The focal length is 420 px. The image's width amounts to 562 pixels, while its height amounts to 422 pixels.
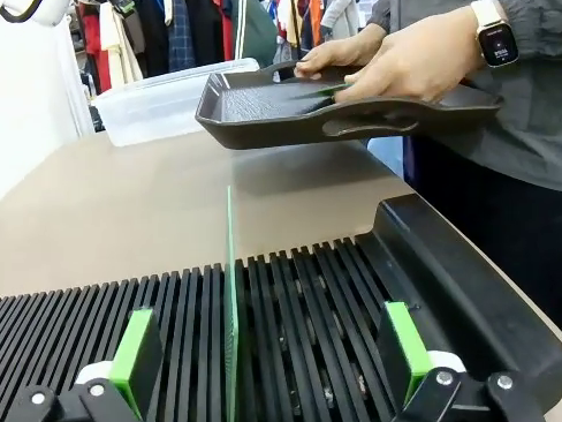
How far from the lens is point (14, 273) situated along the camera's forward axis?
351 mm

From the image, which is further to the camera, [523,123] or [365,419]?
[523,123]

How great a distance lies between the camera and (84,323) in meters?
0.25

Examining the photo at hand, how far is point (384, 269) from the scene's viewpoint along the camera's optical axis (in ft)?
0.85

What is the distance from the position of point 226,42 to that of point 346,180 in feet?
5.26

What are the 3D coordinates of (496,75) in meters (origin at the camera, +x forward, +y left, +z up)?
(0.385, -0.231, 0.141)

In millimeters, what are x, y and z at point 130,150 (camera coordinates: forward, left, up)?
(722, 274, 110)

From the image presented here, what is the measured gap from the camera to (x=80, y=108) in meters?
2.01

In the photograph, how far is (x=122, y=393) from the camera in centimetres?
10.5

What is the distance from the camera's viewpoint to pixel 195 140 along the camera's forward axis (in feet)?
2.31

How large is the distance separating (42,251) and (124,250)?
109 millimetres

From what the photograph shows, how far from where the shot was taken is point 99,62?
6.184ft

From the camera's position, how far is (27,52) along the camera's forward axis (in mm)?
1586

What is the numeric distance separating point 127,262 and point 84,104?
206.1 cm

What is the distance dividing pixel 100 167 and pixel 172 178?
199 mm

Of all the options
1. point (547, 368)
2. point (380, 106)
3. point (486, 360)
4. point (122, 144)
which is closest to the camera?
point (547, 368)

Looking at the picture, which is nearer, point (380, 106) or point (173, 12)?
point (380, 106)
